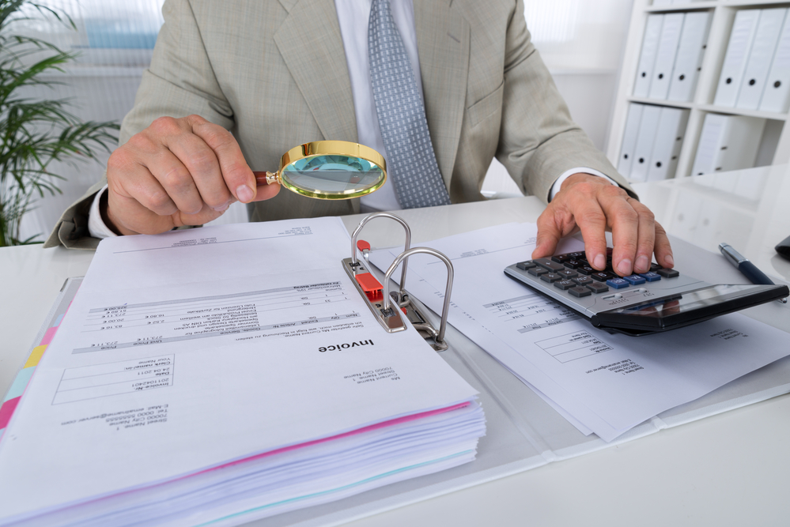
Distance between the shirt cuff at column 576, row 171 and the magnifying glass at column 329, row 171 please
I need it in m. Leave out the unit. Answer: 0.400
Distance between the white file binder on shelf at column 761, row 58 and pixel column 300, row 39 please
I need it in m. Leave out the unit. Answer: 1.384
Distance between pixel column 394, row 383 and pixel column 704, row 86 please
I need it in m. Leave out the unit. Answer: 1.743
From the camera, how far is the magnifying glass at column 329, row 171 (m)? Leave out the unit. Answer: 0.464
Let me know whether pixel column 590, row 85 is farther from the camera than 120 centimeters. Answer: yep
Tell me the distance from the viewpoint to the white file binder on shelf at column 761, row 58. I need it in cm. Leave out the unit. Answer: 149.6
